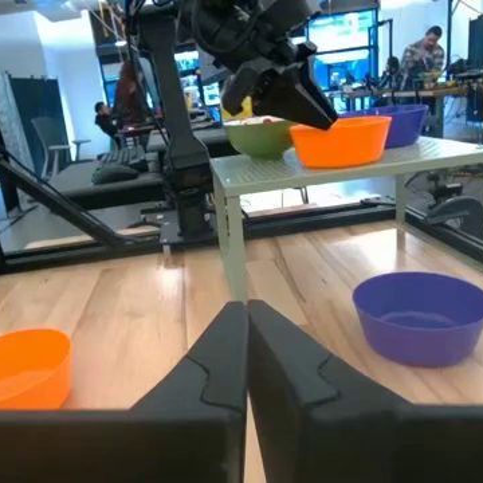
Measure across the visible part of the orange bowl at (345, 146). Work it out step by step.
Physical size: about 9.9 cm
Edge pixels: (295, 147), (385, 139)
Size in the image = sqrt((385 - 295)^2 + (147 - 139)^2) = 90 px
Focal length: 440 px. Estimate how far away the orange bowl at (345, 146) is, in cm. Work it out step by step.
Depth = focal length * physical size / size in the image = 440 * 9.9 / 90 = 48.4 cm
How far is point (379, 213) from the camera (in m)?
0.764
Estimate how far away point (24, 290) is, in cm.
67.5
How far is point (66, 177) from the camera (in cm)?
124.1
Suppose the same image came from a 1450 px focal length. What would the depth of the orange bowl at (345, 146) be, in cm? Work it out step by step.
Depth = focal length * physical size / size in the image = 1450 * 9.9 / 90 = 159.5 cm
